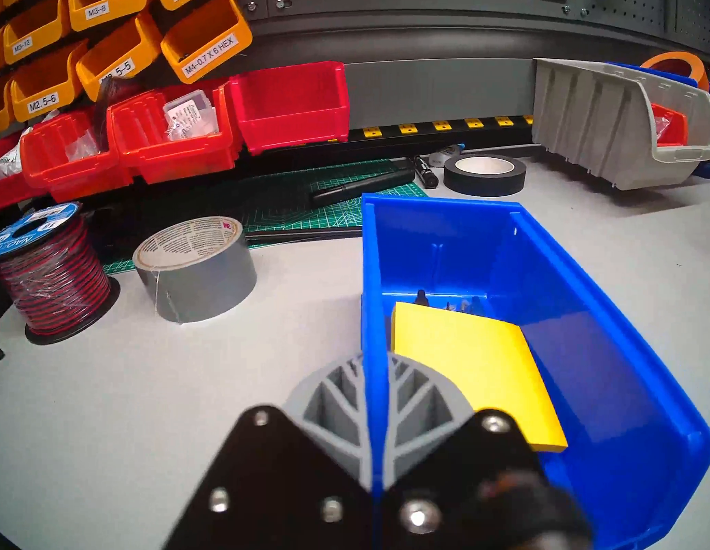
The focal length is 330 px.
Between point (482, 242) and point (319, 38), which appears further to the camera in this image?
point (319, 38)

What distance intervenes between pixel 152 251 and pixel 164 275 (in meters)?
0.06

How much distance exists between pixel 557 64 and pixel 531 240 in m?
0.36

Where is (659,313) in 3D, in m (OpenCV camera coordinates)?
(0.225, 0.030, 0.208)

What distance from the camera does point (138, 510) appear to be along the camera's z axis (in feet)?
0.47

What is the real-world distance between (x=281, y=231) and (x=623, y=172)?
1.283 ft

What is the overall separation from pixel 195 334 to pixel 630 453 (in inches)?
10.41

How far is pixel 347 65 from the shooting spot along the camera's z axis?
15.18 inches

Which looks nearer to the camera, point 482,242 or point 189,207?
point 482,242

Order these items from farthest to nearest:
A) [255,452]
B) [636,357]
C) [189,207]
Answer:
[189,207], [636,357], [255,452]

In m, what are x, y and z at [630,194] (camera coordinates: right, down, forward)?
(0.367, -0.106, 0.381)

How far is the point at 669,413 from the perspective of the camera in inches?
3.44

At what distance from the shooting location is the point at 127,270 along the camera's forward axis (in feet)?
1.08

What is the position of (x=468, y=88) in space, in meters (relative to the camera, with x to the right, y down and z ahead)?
(0.155, -0.259, 0.426)

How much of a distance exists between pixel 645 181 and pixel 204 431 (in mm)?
487

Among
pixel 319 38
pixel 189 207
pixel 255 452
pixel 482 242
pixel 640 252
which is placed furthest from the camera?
pixel 189 207

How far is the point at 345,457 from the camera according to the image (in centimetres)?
7.2

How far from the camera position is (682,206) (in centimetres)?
34.5

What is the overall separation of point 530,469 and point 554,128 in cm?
50.6

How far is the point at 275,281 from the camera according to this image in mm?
293

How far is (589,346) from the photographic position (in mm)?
131

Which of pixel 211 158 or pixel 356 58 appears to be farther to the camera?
pixel 356 58

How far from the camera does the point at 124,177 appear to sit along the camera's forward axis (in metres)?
0.28
